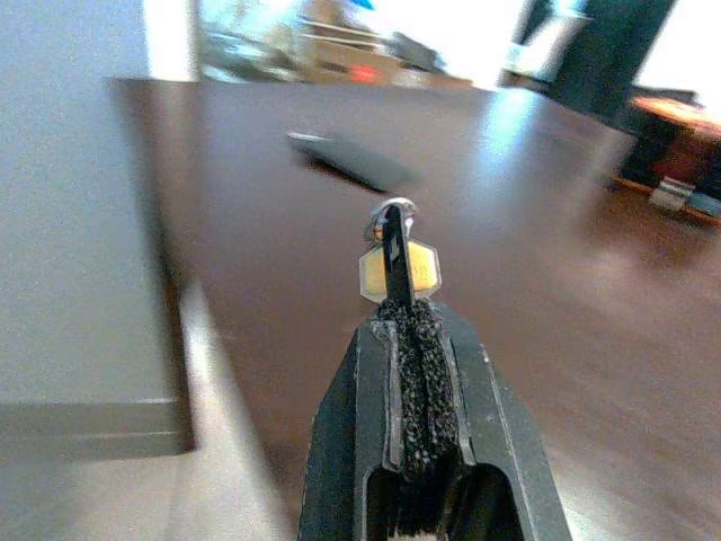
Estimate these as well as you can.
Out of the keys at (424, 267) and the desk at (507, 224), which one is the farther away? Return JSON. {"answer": "desk"}
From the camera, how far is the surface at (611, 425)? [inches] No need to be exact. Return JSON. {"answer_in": 8}
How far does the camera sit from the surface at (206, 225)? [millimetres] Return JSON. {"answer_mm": 280}
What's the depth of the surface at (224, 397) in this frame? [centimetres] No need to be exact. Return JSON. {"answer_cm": 18}
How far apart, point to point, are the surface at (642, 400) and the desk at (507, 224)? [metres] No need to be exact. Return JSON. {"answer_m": 0.17}
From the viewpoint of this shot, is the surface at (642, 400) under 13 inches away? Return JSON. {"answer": true}
